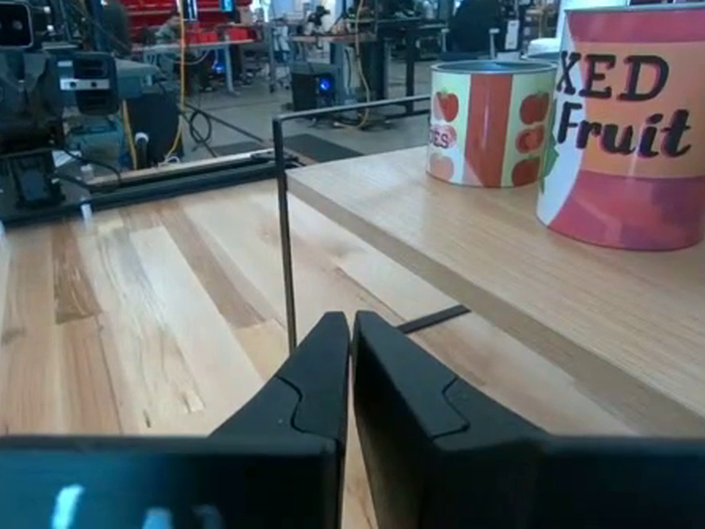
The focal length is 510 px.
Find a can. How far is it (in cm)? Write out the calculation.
Position in the image: (658, 63)
Endpoints: (630, 248), (670, 5)
Span in the image = √((670 - 630)² + (248 - 5)²) = 246 px
Physical span ≈ 9.0 cm
Depth = focal length × physical span / span in the image = 510 × 9.0 / 246 = 18.7 cm
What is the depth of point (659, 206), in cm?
19.7
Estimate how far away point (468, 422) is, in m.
0.06
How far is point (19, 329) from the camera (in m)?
0.44
